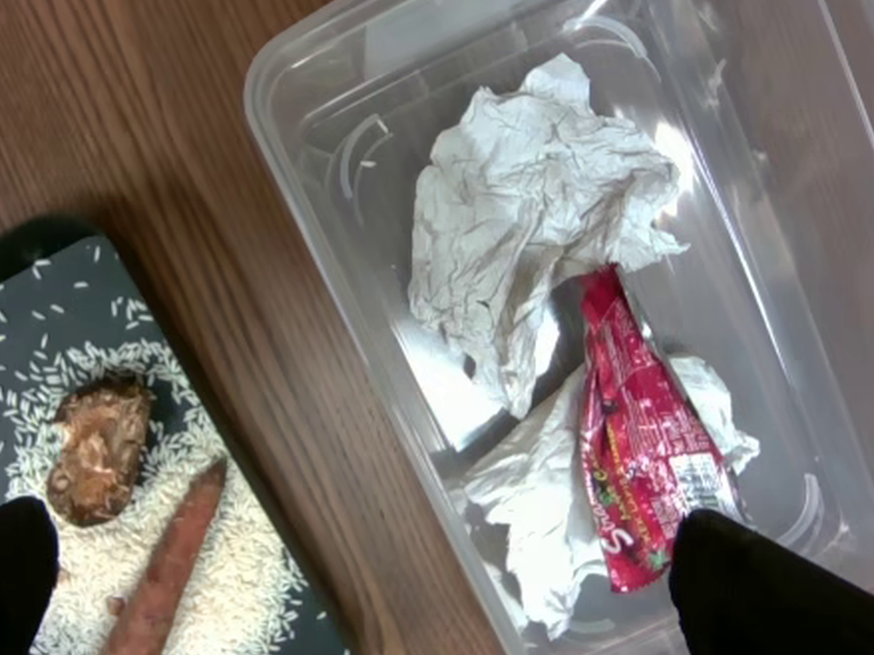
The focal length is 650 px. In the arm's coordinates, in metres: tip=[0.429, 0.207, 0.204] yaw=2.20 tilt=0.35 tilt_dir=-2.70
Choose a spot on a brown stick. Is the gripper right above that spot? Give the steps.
Brown stick: pixel (140, 632)
Where the gripper would land: (333, 326)
Error right in the picture ≈ -0.086 m
Error up in the picture ≈ -0.134 m
Picture right, in the arm's axes = (cos(yaw), sin(yaw)) = (cos(2.20), sin(2.20)) = (-0.589, 0.808)
Picture up, in the arm's axes = (-sin(yaw), cos(yaw)) = (-0.808, -0.589)
Move = error right · picture right + error up · picture up = -0.086 · (-0.589, 0.808) + (-0.134) · (-0.808, -0.589) = (0.159, 0.009) m
Target = tip + move = (0.429, 0.207) + (0.159, 0.009) = (0.588, 0.216) m
Distance to move = √(0.159² + 0.009²) = 0.159 m
Lined up (within 0.02 m)? 0.159 ≥ 0.02, so no
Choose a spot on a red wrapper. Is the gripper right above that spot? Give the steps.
Red wrapper: pixel (654, 466)
Where the gripper would land: (333, 326)
Error right in the picture ≈ 0.134 m
Error up in the picture ≈ -0.053 m
Picture right, in the arm's axes = (cos(yaw), sin(yaw)) = (cos(2.20), sin(2.20)) = (-0.589, 0.808)
Picture up, in the arm's axes = (-sin(yaw), cos(yaw)) = (-0.808, -0.589)
Move = error right · picture right + error up · picture up = 0.134 · (-0.589, 0.808) + (-0.053) · (-0.808, -0.589) = (-0.036, 0.139) m
Target = tip + move = (0.429, 0.207) + (-0.036, 0.139) = (0.393, 0.346) m
Distance to move = √((-0.036)² + 0.139²) = 0.144 m
Lined up (within 0.02 m)? 0.144 ≥ 0.02, so no
